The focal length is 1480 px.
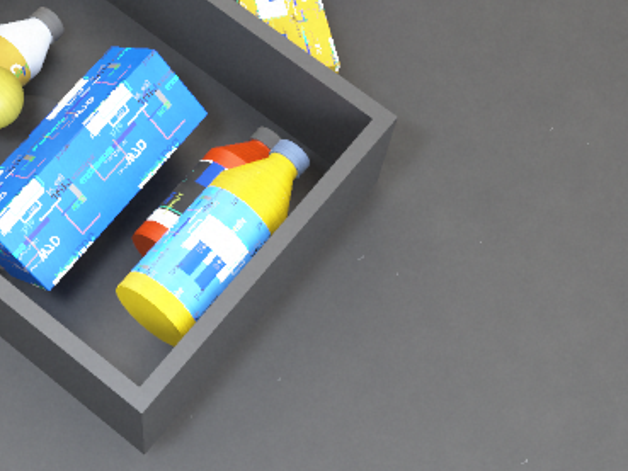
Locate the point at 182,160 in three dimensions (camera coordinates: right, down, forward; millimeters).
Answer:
(-109, -62, 1227)

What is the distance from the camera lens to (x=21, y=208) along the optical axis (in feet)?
3.54

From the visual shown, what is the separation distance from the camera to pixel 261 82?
1204 mm

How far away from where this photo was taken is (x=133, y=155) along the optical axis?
1.12 metres

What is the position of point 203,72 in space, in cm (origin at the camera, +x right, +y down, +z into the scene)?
(-9.4, -14.0, 126.0)

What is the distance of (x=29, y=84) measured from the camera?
4.072ft

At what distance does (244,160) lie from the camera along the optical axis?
3.810 feet

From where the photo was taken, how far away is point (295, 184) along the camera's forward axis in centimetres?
122.8

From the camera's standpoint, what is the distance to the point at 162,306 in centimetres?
104.9

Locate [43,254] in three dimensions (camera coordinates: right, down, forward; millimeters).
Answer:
(-202, 14, 1093)

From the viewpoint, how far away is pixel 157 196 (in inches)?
47.76

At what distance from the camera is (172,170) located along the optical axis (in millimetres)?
1223
